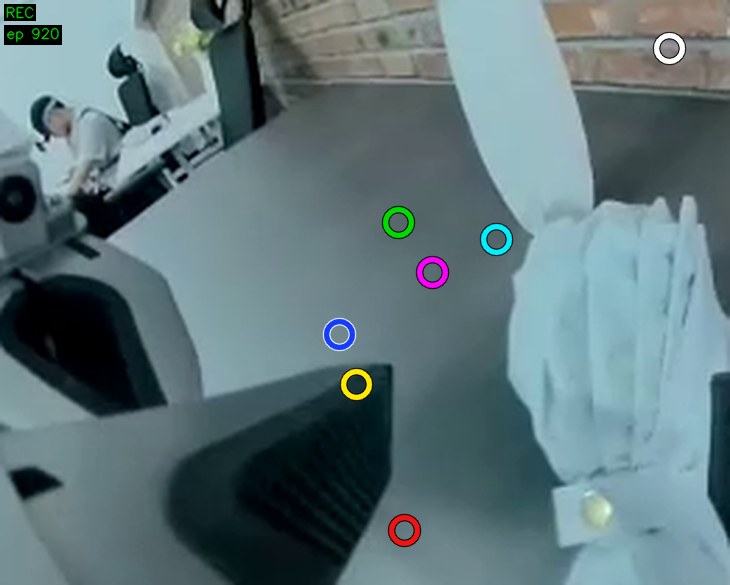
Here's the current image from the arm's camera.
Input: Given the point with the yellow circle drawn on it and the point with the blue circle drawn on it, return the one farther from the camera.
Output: point with the blue circle drawn on it
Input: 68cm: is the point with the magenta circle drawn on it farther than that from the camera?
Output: No
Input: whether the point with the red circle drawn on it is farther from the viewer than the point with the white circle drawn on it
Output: No
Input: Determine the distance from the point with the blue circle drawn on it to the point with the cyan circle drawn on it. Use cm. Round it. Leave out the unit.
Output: 15
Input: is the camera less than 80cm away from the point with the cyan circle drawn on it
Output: Yes
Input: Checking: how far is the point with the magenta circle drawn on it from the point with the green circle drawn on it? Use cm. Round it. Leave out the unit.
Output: 9
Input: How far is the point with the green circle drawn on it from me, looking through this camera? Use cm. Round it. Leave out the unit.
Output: 42
